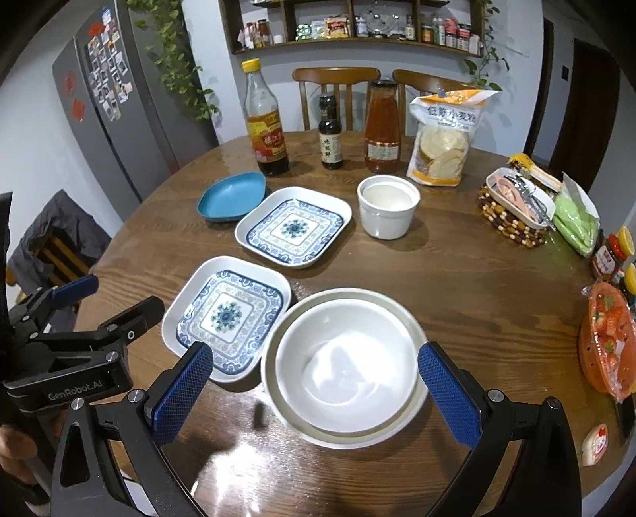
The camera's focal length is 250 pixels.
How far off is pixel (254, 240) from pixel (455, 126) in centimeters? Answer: 39.5
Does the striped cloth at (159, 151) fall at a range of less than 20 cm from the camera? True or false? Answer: no striped cloth visible
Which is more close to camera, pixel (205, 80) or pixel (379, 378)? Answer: pixel (379, 378)
